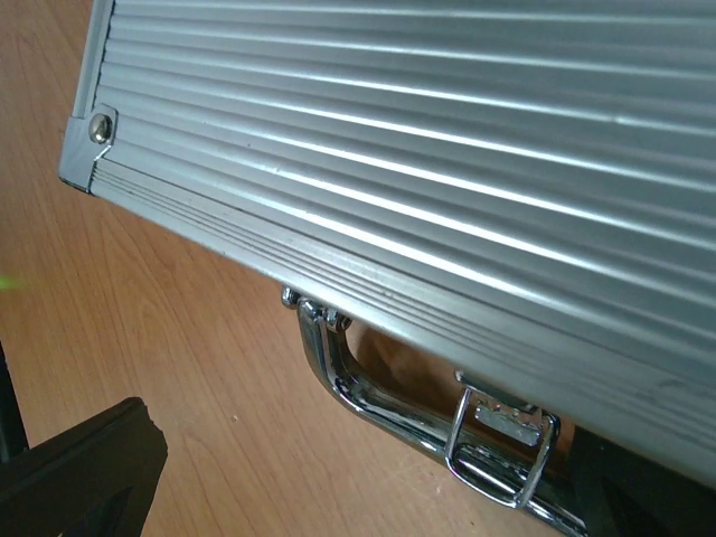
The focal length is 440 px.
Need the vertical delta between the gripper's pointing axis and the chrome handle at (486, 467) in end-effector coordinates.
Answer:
Down by 1.1cm
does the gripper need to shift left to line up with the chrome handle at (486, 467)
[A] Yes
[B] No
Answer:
B
